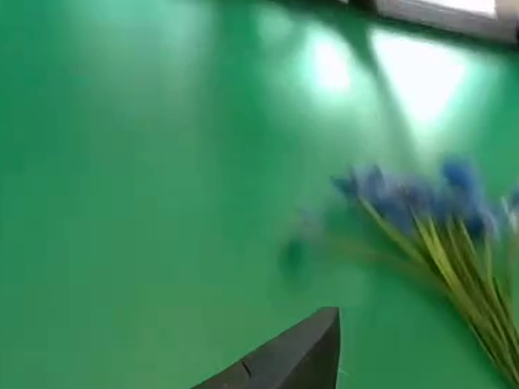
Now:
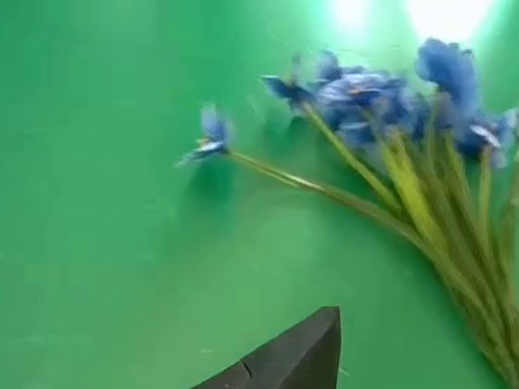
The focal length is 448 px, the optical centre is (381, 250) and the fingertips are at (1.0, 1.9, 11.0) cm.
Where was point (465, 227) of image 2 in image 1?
[477, 278]
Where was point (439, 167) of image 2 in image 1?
[456, 235]
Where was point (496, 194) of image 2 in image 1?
[496, 256]
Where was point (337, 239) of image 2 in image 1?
[385, 290]
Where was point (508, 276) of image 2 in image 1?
[510, 314]
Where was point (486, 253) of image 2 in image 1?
[494, 298]
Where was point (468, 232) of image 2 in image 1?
[479, 282]
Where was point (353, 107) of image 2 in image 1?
[395, 198]
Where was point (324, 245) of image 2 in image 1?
[375, 293]
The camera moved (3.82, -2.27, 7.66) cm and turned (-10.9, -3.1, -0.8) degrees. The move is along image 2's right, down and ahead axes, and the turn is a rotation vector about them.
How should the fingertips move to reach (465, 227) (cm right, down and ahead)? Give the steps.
Same point in image 1: (477, 278)
Lens distortion: small
With the camera's turn undone = (477, 278) rotated by (10.9, 3.1, 0.8) degrees = (504, 194)
Disparity in x = 504 - 465 = 39 px
Pixels from centre = 504 - 381 = 123 px
Depth = (focal length * move right - pixels from centre * move ahead) / disparity = (448 * 3.82 - 123 * 7.66) / 39 = (1711.36 - 942.18) / 39 = 769.18 / 39 = 19.7 cm
Right of the camera = (x - centre x) * depth / focal length = (465 - 381) * 19.7 / 448 = 3.7 cm
Down from the camera = (y - centre y) * depth / focal length = (227 - 250) * 19.7 / 448 = -1.0 cm
Offset = (right, down, depth) - fingertips = (3.7, -1.0, 19.7) - (1.0, 1.9, 11.0) = (2.7, -2.9, 8.7) cm
Would the fingertips close on that exact spot? no
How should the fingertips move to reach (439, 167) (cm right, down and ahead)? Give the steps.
Same point in image 1: (456, 235)
Lens distortion: small
With the camera's turn undone = (456, 235) rotated by (10.9, 3.1, 0.8) degrees = (484, 149)
Disparity in x = 484 - 439 = 45 px
Pixels from centre = 484 - 381 = 103 px
Depth = (focal length * move right - pixels from centre * move ahead) / disparity = (448 * 3.82 - 103 * 7.66) / 45 = (1711.36 - 788.98) / 45 = 922.38 / 45 = 20.5 cm
Right of the camera = (x - centre x) * depth / focal length = (439 - 381) * 20.5 / 448 = 2.7 cm
Down from the camera = (y - centre y) * depth / focal length = (167 - 250) * 20.5 / 448 = -3.8 cm
Offset = (right, down, depth) - fingertips = (2.7, -3.8, 20.5) - (1.0, 1.9, 11.0) = (1.7, -5.7, 9.5) cm
Would the fingertips close on that exact spot? no
